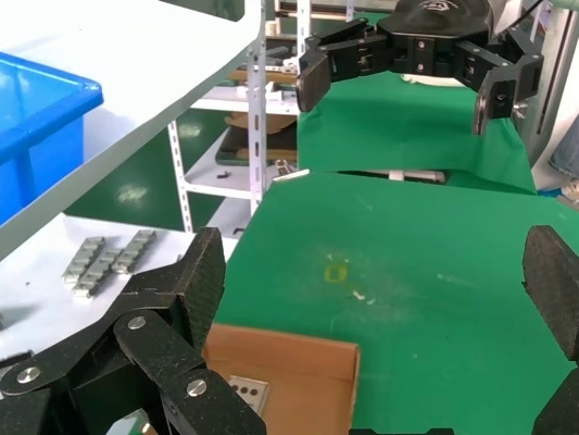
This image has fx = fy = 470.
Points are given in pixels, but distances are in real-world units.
* **the point at <506, 172>–the point at <130, 79> distance:** 111 cm
* **the point at <219, 202> depth value:** 241 cm
* **the point at <452, 334> to the point at <330, 383> dist:** 18 cm
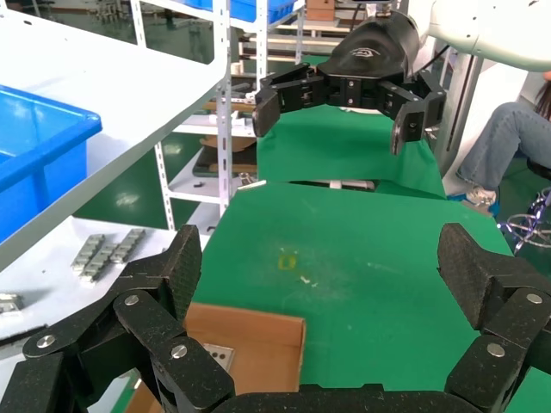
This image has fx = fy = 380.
* **the point at <525, 61>–the point at <230, 253> distance:** 57 cm
* **the point at <525, 61> depth value:** 51 cm
* **the point at <351, 311> to the point at <157, 89> dist:** 48 cm
